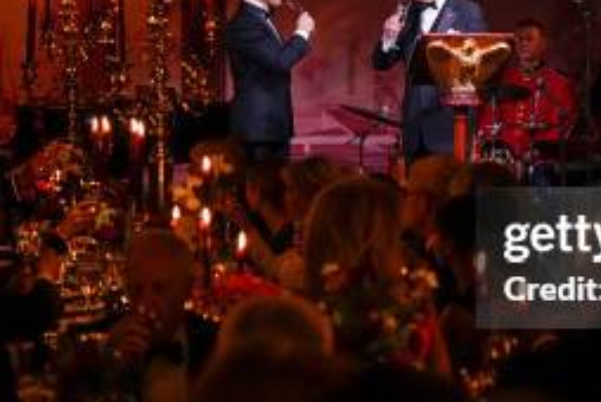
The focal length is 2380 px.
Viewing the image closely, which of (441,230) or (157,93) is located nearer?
(441,230)

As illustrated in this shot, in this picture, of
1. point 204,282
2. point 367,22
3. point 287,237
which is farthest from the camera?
point 367,22

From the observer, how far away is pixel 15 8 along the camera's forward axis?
16794 millimetres

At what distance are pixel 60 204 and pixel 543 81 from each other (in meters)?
6.14

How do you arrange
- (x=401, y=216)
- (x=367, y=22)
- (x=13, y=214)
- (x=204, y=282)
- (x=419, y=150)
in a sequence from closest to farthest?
(x=401, y=216), (x=204, y=282), (x=13, y=214), (x=419, y=150), (x=367, y=22)

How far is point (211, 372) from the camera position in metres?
3.30

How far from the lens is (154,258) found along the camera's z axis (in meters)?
5.77

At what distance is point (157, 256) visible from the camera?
5.77 meters

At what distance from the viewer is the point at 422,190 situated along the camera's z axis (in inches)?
309

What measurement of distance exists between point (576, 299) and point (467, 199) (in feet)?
1.42

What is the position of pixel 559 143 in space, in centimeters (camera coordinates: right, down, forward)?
(153, -34, 1400)

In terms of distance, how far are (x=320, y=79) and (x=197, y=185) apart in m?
9.40

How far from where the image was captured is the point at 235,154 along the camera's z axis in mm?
8507

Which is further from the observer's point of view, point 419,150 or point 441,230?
point 419,150

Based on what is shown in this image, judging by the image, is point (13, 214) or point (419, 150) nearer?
point (13, 214)

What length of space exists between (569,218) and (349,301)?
2.12 meters

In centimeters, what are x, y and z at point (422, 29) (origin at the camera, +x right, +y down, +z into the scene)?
(69, -97, 1337)

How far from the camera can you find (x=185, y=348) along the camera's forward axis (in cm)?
550

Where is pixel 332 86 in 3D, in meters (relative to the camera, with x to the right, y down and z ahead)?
(0.23, -0.82, 17.09)

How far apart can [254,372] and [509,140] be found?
36.5ft

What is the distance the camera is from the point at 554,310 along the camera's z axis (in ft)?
19.8

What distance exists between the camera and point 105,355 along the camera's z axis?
516 cm

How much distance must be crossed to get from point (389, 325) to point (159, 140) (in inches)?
158
